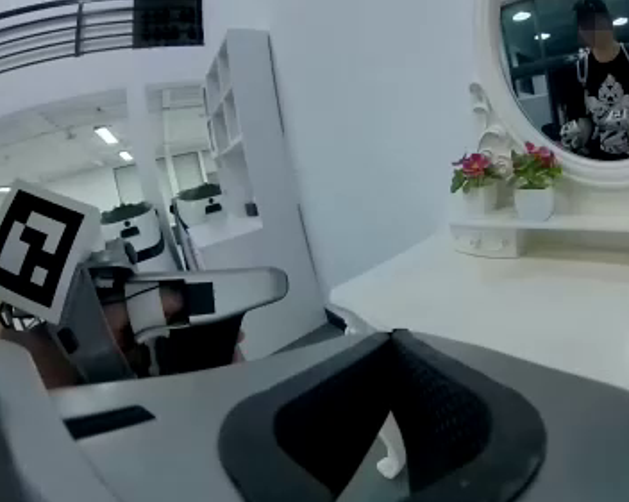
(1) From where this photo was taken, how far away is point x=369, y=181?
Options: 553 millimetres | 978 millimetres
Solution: 978 millimetres
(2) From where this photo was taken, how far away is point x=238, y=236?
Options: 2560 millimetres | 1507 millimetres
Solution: 1507 millimetres
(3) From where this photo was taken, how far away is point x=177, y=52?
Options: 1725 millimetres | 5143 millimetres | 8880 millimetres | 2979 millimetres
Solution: 2979 millimetres
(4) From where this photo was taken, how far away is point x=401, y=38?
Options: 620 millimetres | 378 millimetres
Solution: 620 millimetres
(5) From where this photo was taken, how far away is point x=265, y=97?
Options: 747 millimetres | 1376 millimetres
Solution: 1376 millimetres
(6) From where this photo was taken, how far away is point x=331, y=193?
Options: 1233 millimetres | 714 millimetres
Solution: 1233 millimetres
